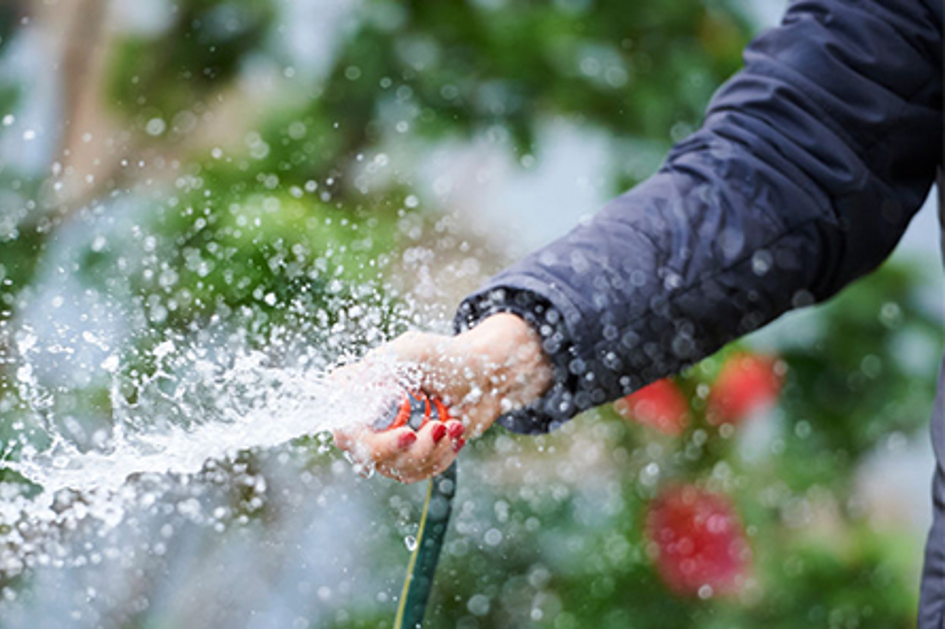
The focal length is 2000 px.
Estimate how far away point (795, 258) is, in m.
1.39
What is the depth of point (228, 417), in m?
1.89
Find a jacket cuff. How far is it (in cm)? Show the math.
Location: (551, 345)
Opposite edges: (502, 275), (563, 423)
Size in the image = √((563 − 502)² + (423 − 275)²) = 160 px
True size ≈ 11.0 cm
Depth = focal length × true size / size in the image = 2000 × 11.0 / 160 = 137.5 cm
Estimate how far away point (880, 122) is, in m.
1.38
